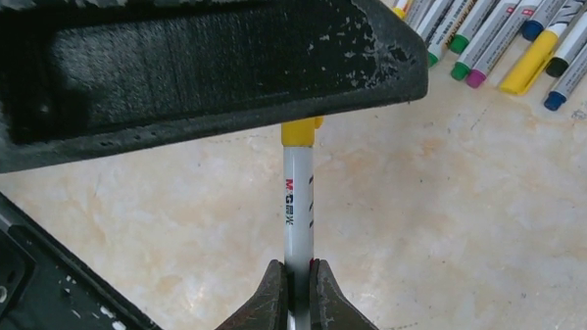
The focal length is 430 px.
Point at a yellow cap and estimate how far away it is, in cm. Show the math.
Pixel: (532, 63)
Edges: (510, 92), (555, 33)
Size in pixels = √((555 - 510)² + (92 - 33)²) = 74 px
True size ≈ 4.3 cm
Distance = focal length · true size / size in pixels = 430 · 4.3 / 74 = 25.0 cm
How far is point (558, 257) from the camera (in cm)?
24.2
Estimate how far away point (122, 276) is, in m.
0.332
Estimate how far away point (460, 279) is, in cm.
25.7
